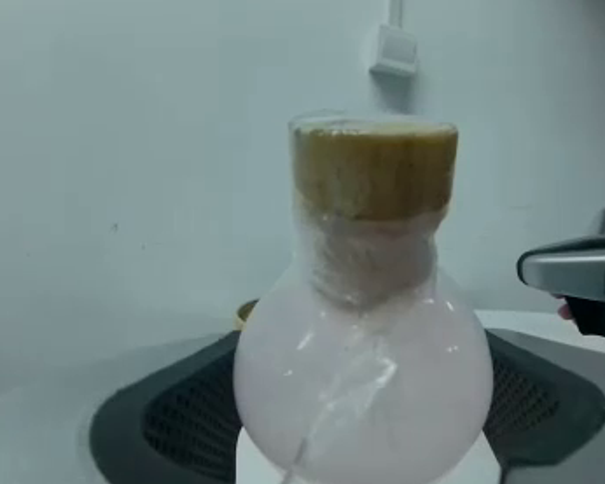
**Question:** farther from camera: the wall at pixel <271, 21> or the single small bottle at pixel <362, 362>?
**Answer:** the wall

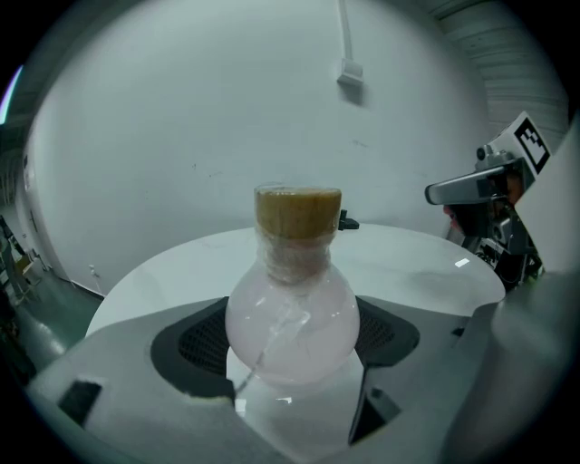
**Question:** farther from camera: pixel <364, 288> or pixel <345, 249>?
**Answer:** pixel <345, 249>

